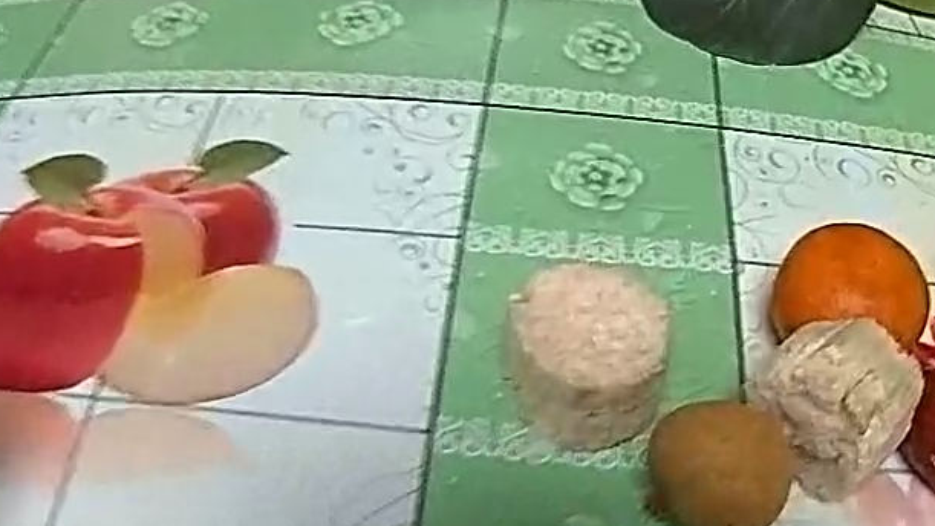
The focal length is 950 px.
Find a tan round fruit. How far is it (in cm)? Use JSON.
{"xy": [723, 459], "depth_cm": 15.0}
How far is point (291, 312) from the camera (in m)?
0.184
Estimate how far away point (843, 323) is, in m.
0.159
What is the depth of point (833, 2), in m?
0.249
